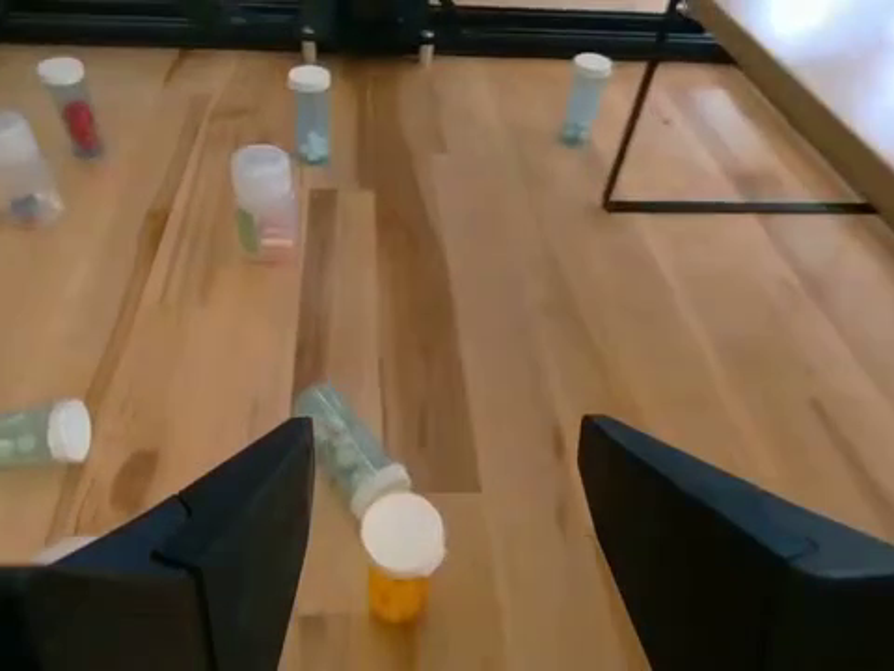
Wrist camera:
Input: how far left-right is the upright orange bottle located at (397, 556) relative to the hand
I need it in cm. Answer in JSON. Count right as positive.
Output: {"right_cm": -1.2}
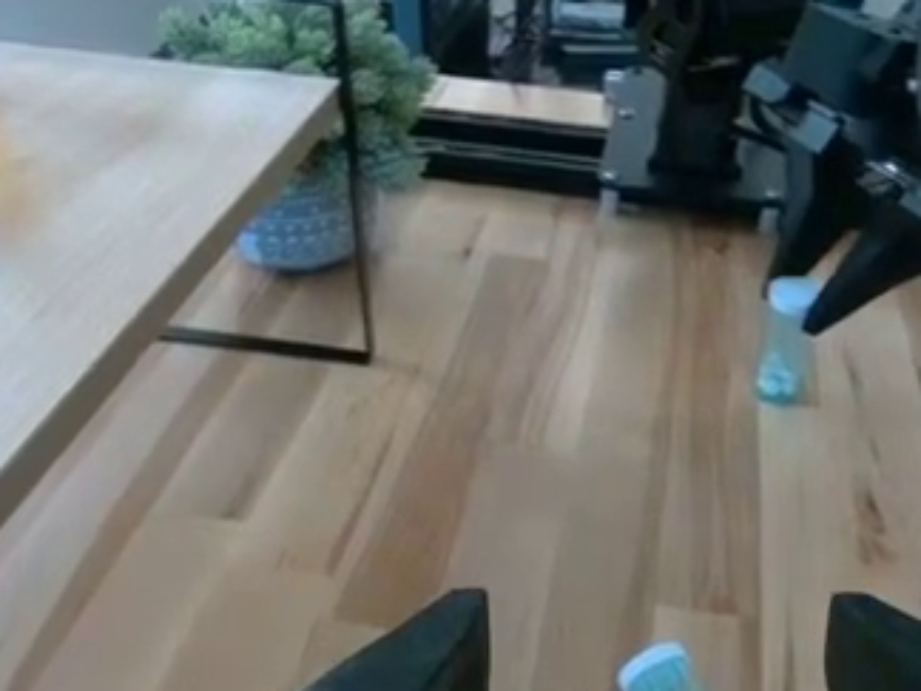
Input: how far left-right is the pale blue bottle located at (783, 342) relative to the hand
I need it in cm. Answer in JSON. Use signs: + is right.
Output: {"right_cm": 8.5}
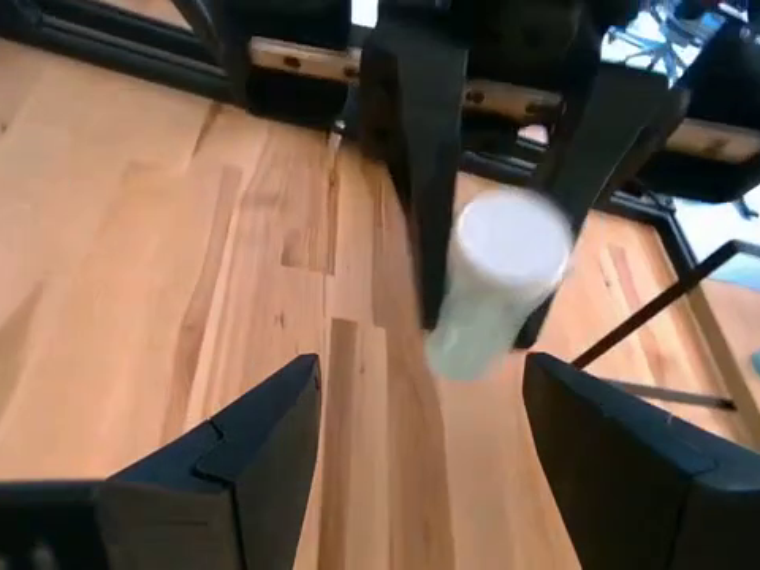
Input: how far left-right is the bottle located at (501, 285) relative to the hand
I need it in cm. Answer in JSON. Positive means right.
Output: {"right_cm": 1.4}
